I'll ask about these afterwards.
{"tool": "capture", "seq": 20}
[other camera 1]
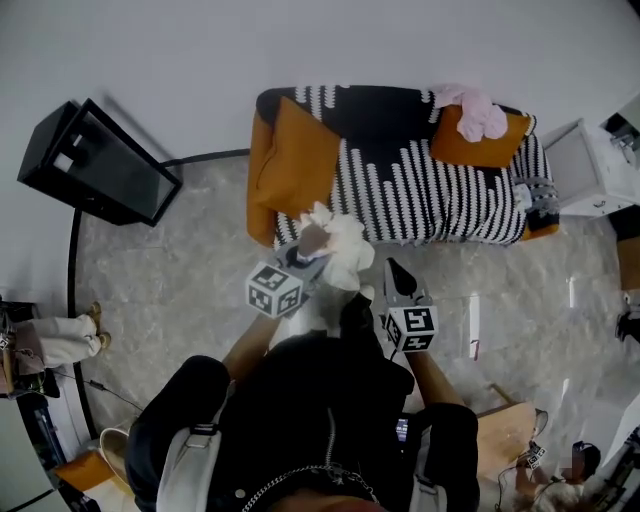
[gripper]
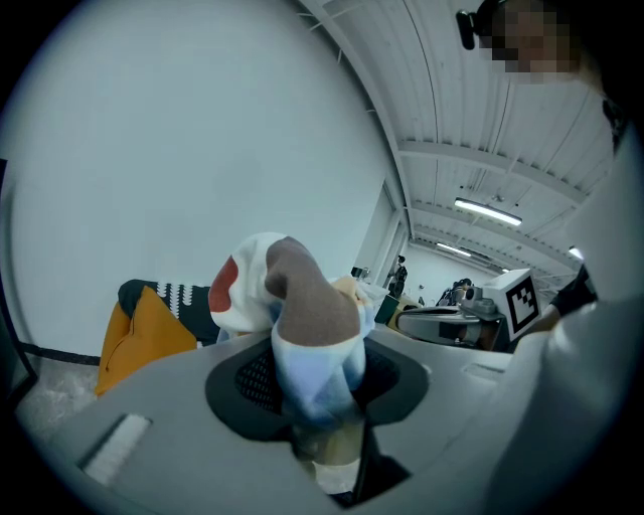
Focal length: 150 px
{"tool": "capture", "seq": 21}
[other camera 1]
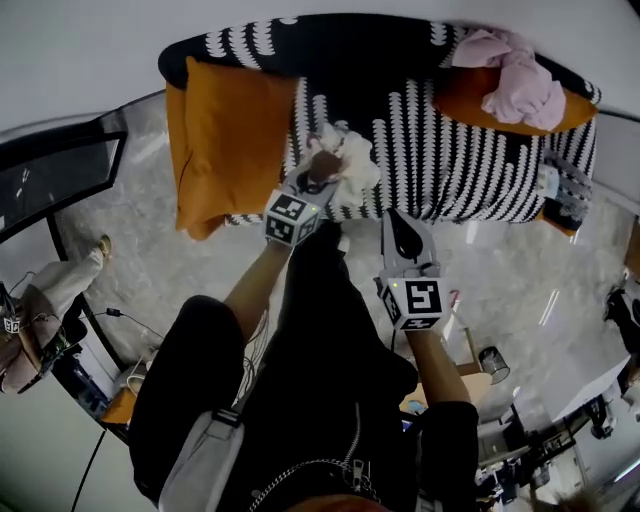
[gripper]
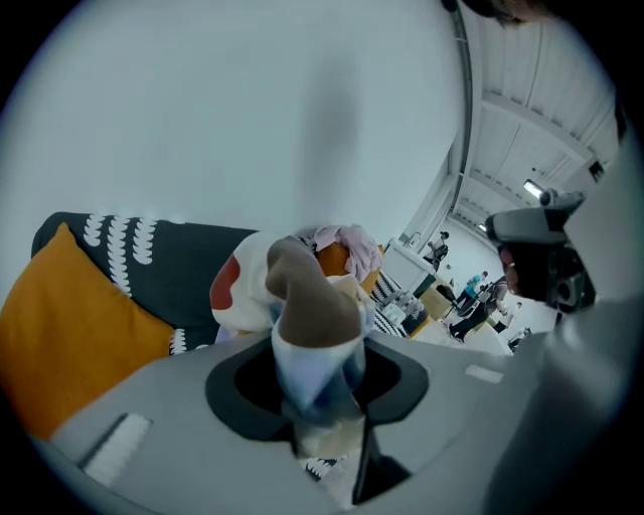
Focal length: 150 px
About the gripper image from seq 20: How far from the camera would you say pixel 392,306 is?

It's 273.5 centimetres away.

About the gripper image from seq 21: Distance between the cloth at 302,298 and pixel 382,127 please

Somewhere around 79.8 centimetres.

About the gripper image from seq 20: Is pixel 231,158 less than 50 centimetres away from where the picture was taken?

nope

